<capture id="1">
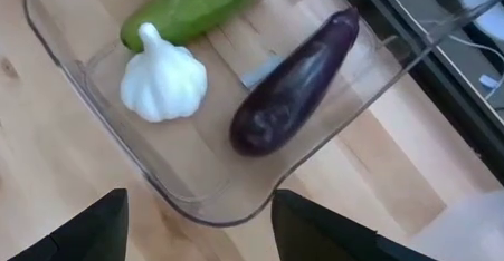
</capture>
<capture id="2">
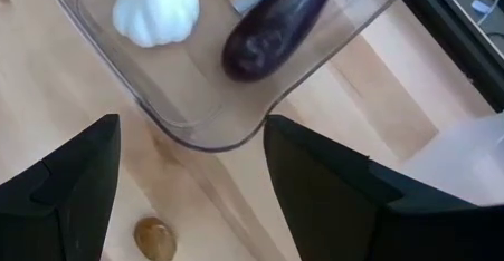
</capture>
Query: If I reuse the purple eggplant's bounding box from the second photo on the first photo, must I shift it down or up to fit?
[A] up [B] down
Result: [B]
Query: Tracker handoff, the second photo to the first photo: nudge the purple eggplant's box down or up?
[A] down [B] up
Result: [A]
